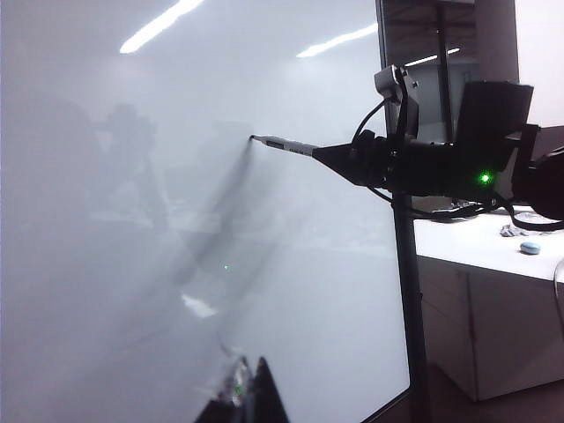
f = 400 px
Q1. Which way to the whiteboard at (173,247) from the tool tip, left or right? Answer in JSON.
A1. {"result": "left"}

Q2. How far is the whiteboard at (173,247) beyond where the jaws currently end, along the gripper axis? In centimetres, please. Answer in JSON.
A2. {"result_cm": 32.3}

